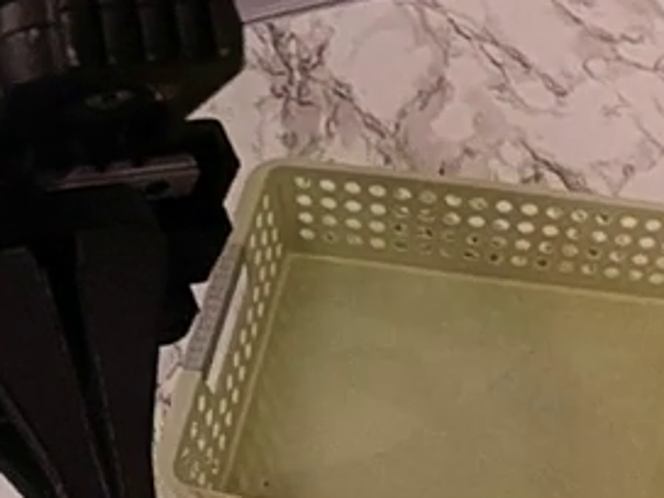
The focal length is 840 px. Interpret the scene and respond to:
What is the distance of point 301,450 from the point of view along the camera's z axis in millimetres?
467

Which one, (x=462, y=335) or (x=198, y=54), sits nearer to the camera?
(x=198, y=54)

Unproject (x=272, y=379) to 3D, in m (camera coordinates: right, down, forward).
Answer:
(-0.035, 0.077, 0.494)

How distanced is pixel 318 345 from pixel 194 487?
156mm

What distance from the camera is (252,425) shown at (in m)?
0.475

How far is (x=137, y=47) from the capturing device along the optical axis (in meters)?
0.106

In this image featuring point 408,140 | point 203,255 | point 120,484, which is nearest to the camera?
point 120,484

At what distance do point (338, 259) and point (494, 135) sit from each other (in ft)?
0.528

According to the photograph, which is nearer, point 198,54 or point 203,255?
point 198,54

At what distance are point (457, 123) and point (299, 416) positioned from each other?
0.260m

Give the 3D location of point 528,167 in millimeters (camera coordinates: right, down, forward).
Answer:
(141, -58, 591)

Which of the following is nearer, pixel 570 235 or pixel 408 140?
pixel 570 235

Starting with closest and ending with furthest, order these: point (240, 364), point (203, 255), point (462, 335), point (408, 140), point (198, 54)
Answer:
1. point (198, 54)
2. point (203, 255)
3. point (240, 364)
4. point (462, 335)
5. point (408, 140)

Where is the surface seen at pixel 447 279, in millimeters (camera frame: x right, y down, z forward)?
(74, 19, 533)

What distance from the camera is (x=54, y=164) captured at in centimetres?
16.7

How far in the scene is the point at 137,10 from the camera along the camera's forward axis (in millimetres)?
105

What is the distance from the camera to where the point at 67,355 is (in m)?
0.158

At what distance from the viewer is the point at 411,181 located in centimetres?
48.3

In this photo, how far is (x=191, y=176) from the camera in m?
0.196

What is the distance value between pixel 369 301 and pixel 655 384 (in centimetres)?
18.5

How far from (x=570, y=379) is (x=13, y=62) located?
44.1 cm

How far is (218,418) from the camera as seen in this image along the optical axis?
44.1 centimetres

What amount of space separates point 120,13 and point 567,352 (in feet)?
1.444
